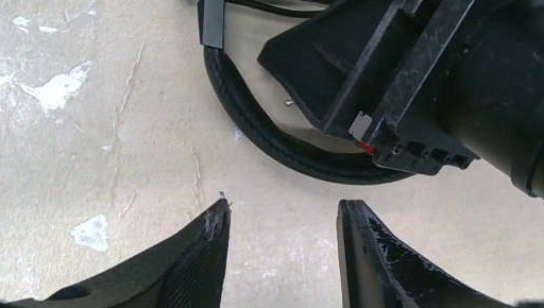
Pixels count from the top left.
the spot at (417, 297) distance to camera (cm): 7.8
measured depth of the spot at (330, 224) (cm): 26.7
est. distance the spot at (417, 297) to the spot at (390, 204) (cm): 20.5
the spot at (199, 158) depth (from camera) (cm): 24.2
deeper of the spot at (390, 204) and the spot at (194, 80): spot at (390, 204)
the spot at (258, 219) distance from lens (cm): 25.4
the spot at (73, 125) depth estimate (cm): 22.4
